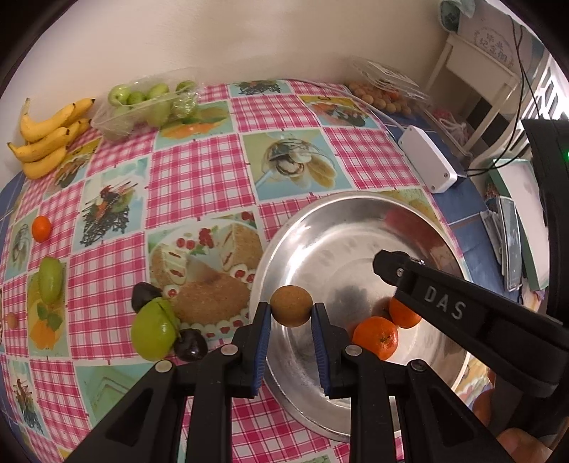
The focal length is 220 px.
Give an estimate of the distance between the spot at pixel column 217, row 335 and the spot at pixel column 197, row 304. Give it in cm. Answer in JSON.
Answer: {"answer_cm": 3.2}
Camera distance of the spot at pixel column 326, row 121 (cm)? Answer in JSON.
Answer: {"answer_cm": 29.8}
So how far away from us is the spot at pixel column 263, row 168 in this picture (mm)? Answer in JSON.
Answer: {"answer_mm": 243}
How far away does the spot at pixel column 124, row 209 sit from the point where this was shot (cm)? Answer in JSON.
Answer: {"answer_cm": 19.9}
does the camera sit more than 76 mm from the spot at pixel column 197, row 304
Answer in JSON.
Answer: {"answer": true}
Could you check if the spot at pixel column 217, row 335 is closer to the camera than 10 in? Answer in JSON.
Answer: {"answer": true}
